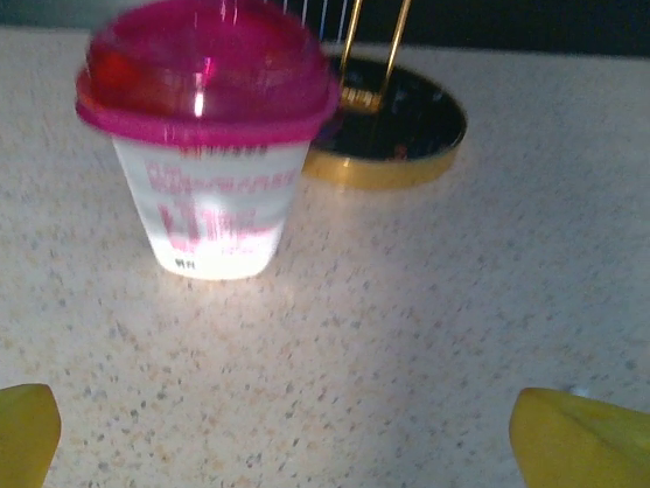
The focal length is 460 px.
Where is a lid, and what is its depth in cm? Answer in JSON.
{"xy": [210, 68], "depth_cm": 15.9}
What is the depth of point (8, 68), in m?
0.362
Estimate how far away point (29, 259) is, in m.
0.231
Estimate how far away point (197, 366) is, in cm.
19.9
